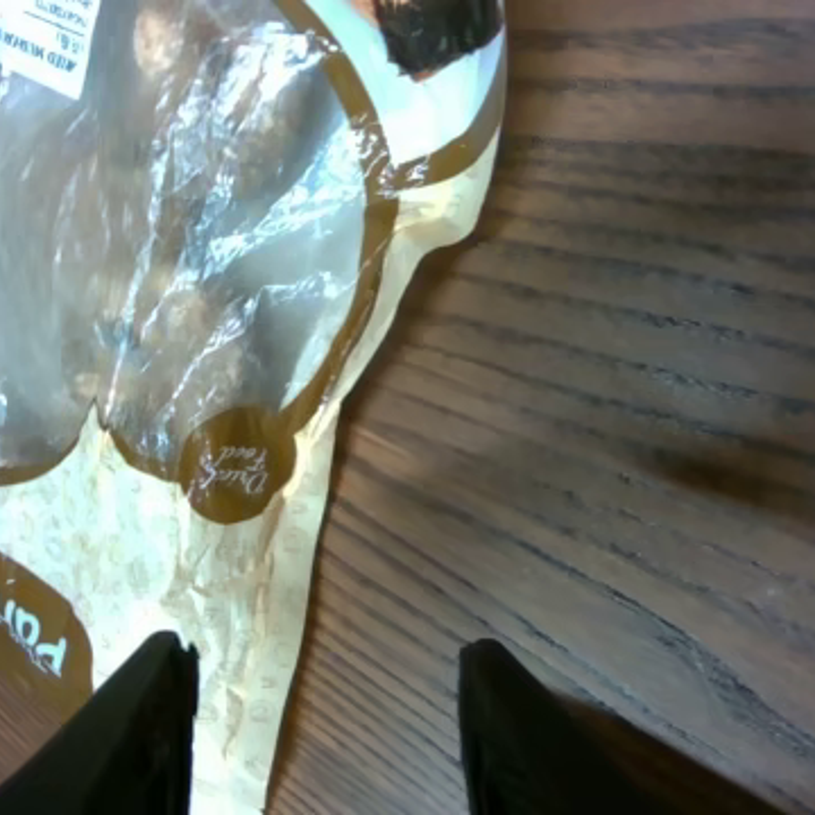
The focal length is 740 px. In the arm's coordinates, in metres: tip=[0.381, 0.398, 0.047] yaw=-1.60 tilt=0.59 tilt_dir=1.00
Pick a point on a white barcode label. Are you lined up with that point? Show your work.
White barcode label: at (30, 35)
Spot straight below the gripper: (480, 556)
Offset right in the picture ≈ -0.083 m
Offset up in the picture ≈ 0.099 m
Picture right, in the arm's axes = (cos(yaw), sin(yaw)) = (cos(-1.60), sin(-1.60)) = (-0.029, -1.000)
Picture up, in the arm's axes = (-sin(yaw), cos(yaw)) = (1.000, -0.029)
Move = offset right × picture right + offset up × picture up = -0.083 × (-0.029, -1.000) + 0.099 × (1.000, -0.029) = (0.101, 0.080) m
New position = tip + move = (0.381, 0.398) + (0.101, 0.080) = (0.482, 0.478) m
Length of the move = √(0.101² + 0.080²) = 0.129 m
Lined up (within 0.02 m)? 0.129 ≥ 0.02, so no
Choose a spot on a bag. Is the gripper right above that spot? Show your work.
Bag: at (227, 161)
Spot straight below the gripper: (480, 556)
Offset right in the picture ≈ -0.039 m
Offset up in the picture ≈ 0.072 m
Picture right, in the arm's axes = (cos(yaw), sin(yaw)) = (cos(-1.60), sin(-1.60)) = (-0.029, -1.000)
Picture up, in the arm's axes = (-sin(yaw), cos(yaw)) = (1.000, -0.029)
Move = offset right × picture right + offset up × picture up = -0.039 × (-0.029, -1.000) + 0.072 × (1.000, -0.029) = (0.073, 0.037) m
New position = tip + move = (0.381, 0.398) + (0.073, 0.037) = (0.454, 0.435) m
Length of the move = √(0.073² + 0.037²) = 0.082 m
Lined up (within 0.02 m)? 0.082 ≥ 0.02, so no
